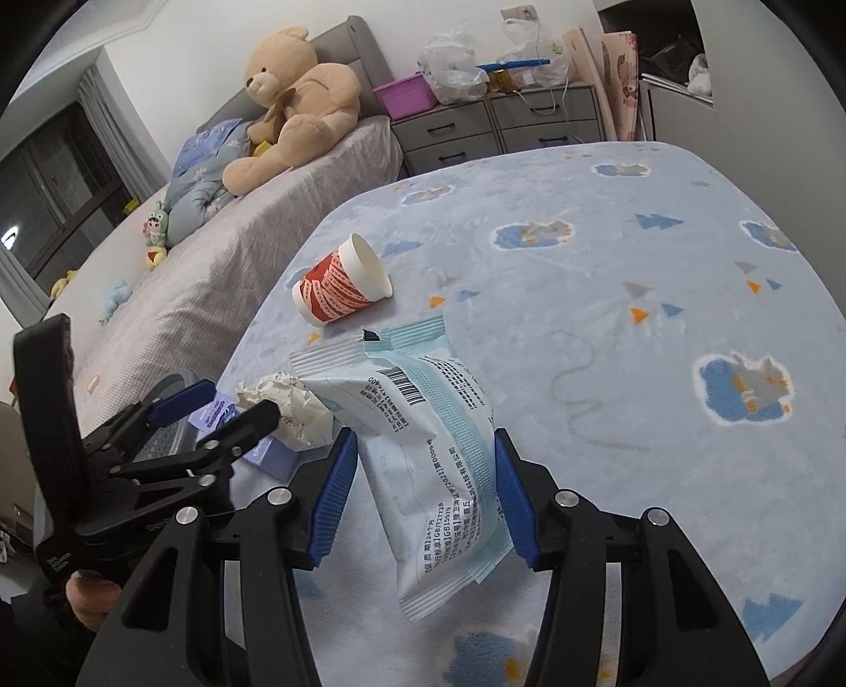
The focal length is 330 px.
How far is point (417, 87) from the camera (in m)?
1.056
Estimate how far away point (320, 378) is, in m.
0.108
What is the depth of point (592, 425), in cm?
16.8
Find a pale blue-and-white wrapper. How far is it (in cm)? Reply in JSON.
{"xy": [421, 416], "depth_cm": 10.3}
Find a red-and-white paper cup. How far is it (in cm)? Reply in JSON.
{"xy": [350, 277], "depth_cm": 27.3}
